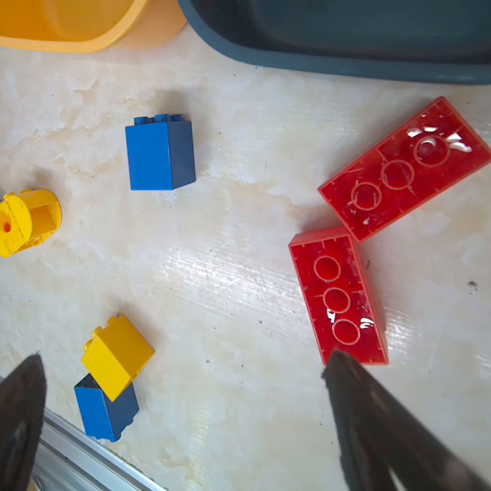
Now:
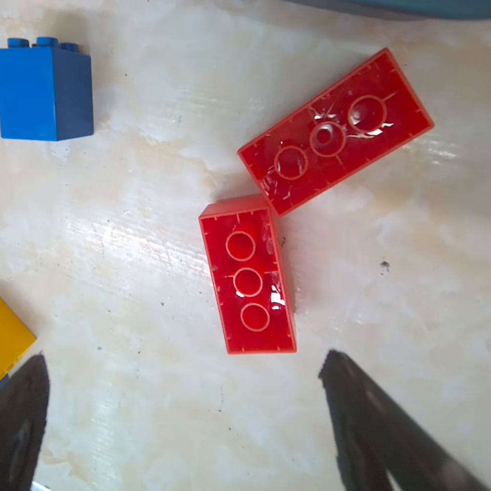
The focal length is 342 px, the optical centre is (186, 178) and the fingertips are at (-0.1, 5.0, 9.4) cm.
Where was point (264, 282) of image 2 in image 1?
[352, 300]
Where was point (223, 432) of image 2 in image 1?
[325, 445]
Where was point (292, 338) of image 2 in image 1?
[383, 351]
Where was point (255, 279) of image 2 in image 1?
[343, 298]
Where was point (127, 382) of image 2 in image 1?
[233, 393]
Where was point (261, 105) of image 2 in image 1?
[336, 148]
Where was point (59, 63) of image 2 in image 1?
[172, 132]
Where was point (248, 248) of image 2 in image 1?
[334, 270]
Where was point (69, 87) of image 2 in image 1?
[179, 148]
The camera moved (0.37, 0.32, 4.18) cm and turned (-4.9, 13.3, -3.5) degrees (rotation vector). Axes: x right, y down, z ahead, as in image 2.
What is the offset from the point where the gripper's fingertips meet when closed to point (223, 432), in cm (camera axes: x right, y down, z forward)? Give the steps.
Same point in image 1: (325, 445)
Lens distortion: small
Without the rotation = (325, 445) rotated by (4.9, -13.3, 3.5) degrees = (220, 393)
Disparity in y = 393 - 432 = -39 px
Pixels from centre = 393 - 178 = 215 px
Depth = (focal length * move down - pixels from centre * move ahead) / disparity = (342 * 0.32 - 215 * 4.18) / (-39) = (109.44 - 898.7) / (-39) = -789.26 / (-39) = 20.2 cm
Right of the camera: about 2.2 cm
Down from the camera: about 14.1 cm
Offset = (right, down, depth) - fingertips = (2.2, 14.1, 20.2) - (-0.1, 5.0, 9.4) = (2.3, 9.1, 10.8) cm
Is that point where the fingertips would close? no
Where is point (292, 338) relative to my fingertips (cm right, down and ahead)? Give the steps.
Same point in image 1: (383, 351)
Lens distortion: small
Without the rotation = (383, 351) rotated by (4.9, -13.3, 3.5) degrees = (275, 310)
Disparity in y = 310 - 338 = -28 px
Pixels from centre = 310 - 178 = 132 px
Depth = (focal length * move down - pixels from centre * move ahead) / disparity = (342 * 0.32 - 132 * 4.18) / (-28) = (109.44 - 551.76) / (-28) = -442.32 / (-28) = 15.8 cm
Right of the camera: about 4.9 cm
Down from the camera: about 6.9 cm
Offset = (right, down, depth) - fingertips = (4.9, 6.9, 15.8) - (-0.1, 5.0, 9.4) = (5.0, 1.9, 6.4) cm
Is that point where the fingertips would close? no
